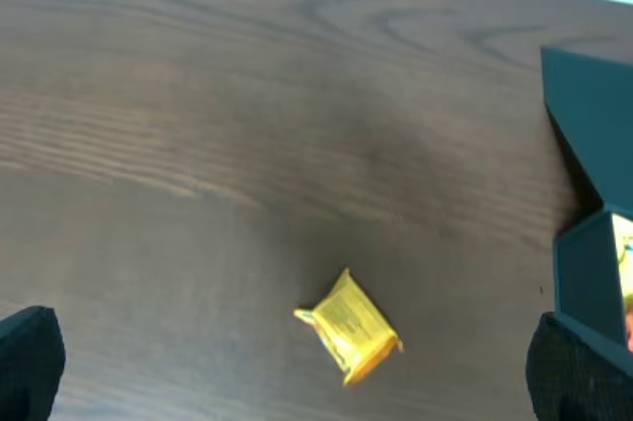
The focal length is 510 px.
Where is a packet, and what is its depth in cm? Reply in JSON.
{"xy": [359, 337], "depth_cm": 39.1}
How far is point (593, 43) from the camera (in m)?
0.595
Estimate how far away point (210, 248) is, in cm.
44.4
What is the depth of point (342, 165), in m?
0.492
